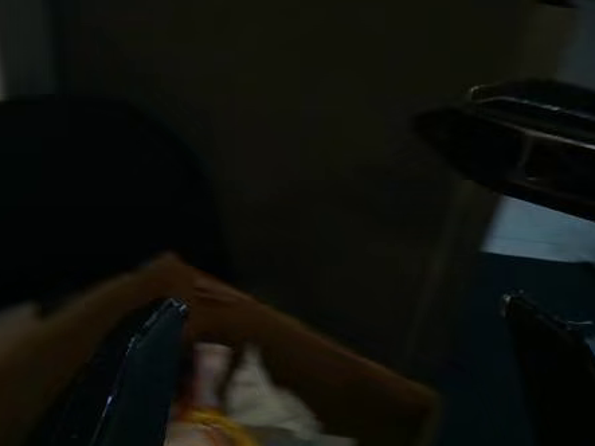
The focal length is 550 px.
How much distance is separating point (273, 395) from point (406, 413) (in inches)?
4.41

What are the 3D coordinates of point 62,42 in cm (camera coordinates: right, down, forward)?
(-23.8, -18.2, 55.7)

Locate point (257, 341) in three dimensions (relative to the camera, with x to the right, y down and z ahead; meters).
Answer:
(-0.037, 0.110, 0.500)

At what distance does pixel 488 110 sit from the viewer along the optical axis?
0.569 feet

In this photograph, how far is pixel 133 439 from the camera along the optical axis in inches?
3.06

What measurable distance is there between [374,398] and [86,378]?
0.414 meters

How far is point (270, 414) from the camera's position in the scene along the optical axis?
0.439 m

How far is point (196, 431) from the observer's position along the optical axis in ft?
1.150

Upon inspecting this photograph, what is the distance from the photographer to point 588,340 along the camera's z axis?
0.083m

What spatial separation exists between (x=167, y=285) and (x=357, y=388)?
207 millimetres

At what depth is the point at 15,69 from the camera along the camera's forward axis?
497 millimetres

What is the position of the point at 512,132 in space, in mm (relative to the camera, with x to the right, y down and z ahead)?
(67, -28, 169)

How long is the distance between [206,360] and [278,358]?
0.082 meters

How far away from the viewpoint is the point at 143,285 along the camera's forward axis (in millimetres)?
517

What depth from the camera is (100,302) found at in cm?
48.1

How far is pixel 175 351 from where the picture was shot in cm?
10.3
